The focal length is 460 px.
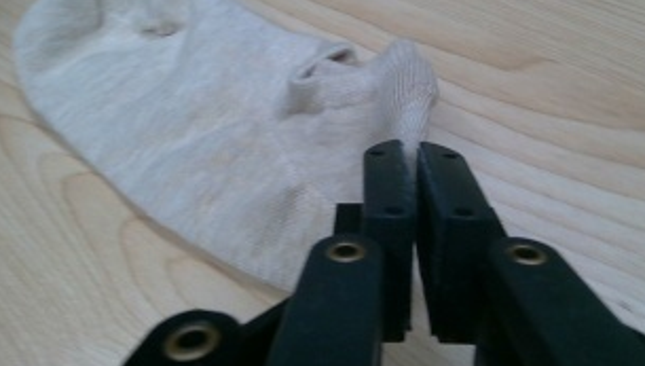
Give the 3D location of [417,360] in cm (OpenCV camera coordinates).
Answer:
(2.3, 4.3, 11.1)

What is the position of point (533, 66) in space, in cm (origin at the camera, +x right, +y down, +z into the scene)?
(7.5, -4.1, 15.3)

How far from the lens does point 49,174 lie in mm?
160

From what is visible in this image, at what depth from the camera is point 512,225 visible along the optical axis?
0.125 metres

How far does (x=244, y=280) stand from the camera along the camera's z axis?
122 mm

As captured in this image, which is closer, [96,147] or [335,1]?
[96,147]

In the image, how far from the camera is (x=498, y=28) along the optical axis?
6.53 inches

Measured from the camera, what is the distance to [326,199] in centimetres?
12.8

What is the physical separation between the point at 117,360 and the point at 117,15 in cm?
13.0

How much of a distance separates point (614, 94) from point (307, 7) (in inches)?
4.72

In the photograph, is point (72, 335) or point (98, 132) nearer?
point (72, 335)

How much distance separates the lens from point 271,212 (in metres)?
0.128

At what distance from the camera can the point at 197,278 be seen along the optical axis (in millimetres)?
132

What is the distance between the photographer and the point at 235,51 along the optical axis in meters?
0.167

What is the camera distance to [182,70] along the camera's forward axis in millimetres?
168

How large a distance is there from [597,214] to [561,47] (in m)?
0.068

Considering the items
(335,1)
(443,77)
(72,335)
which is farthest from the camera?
(335,1)

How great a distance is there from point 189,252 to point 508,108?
109 mm

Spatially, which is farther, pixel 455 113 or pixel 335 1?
pixel 335 1

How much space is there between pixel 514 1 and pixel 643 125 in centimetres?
7.1

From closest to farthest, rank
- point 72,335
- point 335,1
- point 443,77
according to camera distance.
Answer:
1. point 72,335
2. point 443,77
3. point 335,1

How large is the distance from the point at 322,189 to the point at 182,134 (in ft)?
0.171

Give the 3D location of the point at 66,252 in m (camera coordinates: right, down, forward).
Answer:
(-0.074, 0.020, 0.143)
